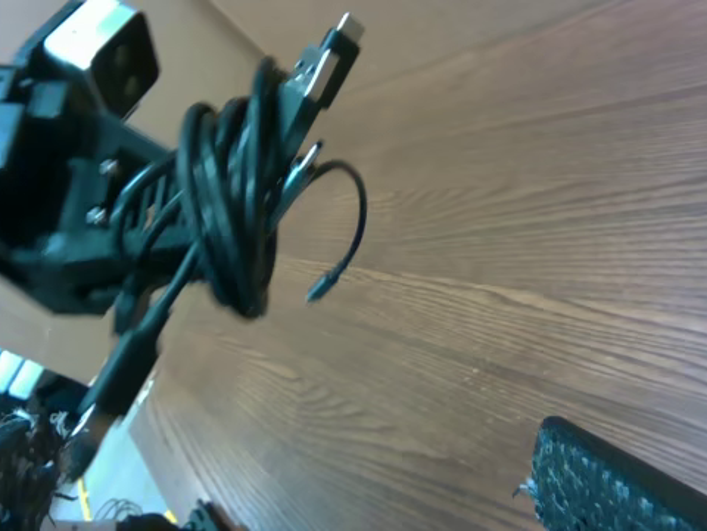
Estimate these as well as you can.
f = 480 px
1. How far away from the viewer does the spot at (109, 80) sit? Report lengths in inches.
8in
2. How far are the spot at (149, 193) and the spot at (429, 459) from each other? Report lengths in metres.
0.36m
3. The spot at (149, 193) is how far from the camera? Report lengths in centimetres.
17cm
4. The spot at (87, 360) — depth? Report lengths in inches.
35in
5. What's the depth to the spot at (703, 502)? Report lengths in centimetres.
7cm
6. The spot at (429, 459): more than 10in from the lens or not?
Yes
